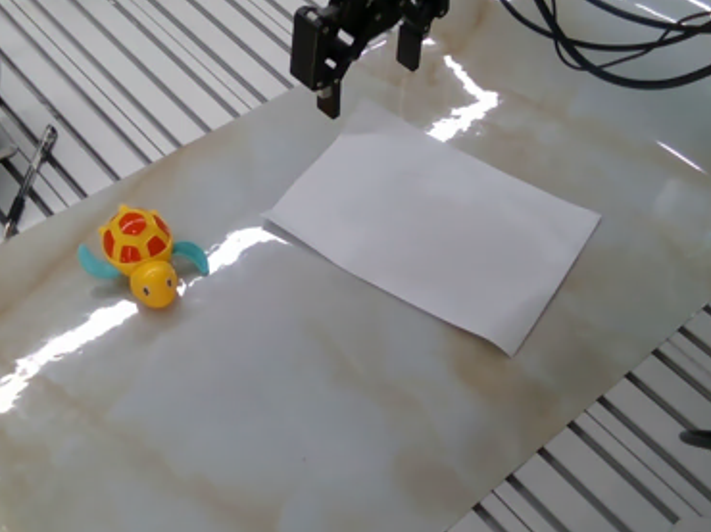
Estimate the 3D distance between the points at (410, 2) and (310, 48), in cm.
9.1
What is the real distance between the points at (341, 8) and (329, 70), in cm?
5.0
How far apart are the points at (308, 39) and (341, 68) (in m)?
0.040
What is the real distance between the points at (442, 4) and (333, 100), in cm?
12.2
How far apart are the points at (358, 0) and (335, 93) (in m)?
0.079
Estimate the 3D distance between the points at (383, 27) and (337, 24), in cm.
3.6
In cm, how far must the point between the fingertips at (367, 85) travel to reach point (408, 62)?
4.4
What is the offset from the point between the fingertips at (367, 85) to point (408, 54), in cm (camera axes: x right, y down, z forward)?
3.5, -2.8, 0.8
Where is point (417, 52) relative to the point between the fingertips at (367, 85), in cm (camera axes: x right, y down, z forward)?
4.2, -2.7, -0.1
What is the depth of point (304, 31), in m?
0.653
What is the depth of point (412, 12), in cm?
69.7
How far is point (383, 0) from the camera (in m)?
0.673
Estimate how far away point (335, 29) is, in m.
0.692
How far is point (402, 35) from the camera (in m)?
0.751
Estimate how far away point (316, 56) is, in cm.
65.8
